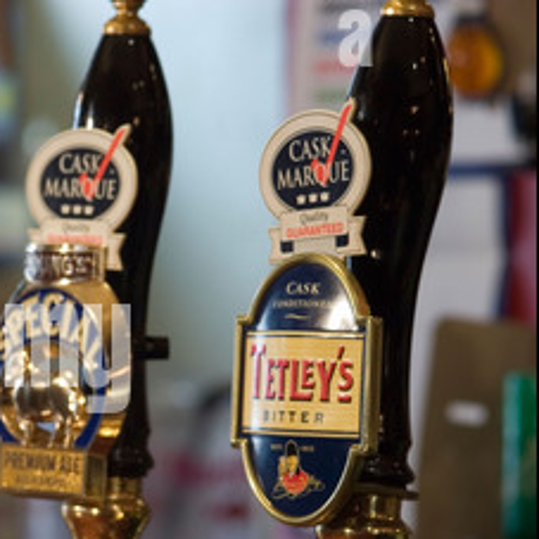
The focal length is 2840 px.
### distance from the surface at column 122, row 364 to the cask marque badge near column 316, row 184?
15 centimeters or so.

### What's the camera depth reading for the surface at column 122, row 364?
About 157 centimeters from the camera.

### nearer the camera? the surface at column 499, row 110 or the cask marque badge near column 316, row 184
That would be the cask marque badge near column 316, row 184.

